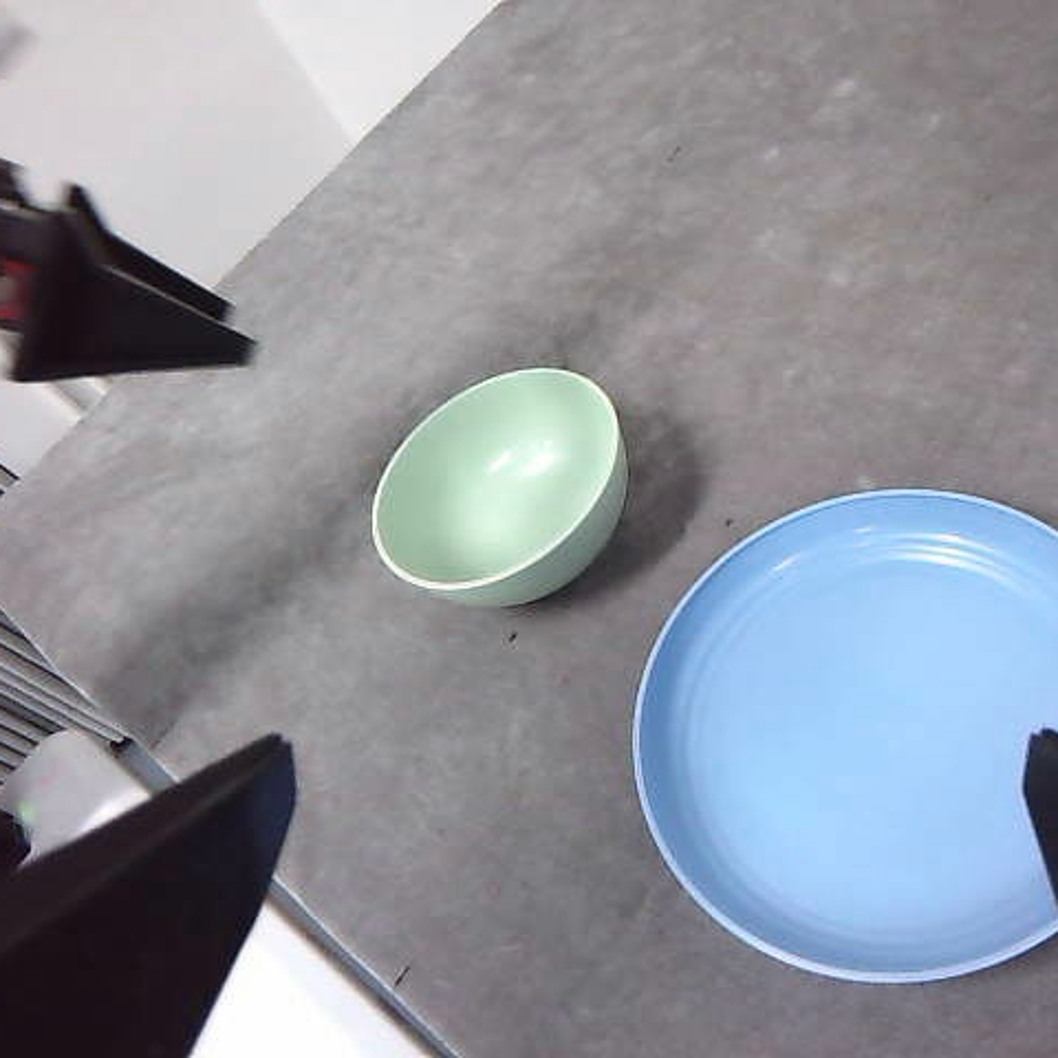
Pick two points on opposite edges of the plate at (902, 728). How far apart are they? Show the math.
Real size ≈ 19.6 cm
Edge pixels: (744, 940), (1043, 525)
Apparent size = √((1043 - 744)² + (940 - 525)²) = 511 px
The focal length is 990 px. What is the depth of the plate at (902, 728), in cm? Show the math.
Depth = focal length · real size / apparent size = 990 · 19.6 / 511 = 38.0 cm
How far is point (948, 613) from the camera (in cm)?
41.1
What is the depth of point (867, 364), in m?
0.51
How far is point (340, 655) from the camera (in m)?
0.53
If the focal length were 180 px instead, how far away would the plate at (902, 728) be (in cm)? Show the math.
Depth = focal length · real size / apparent size = 180 · 19.6 / 511 = 6.9 cm
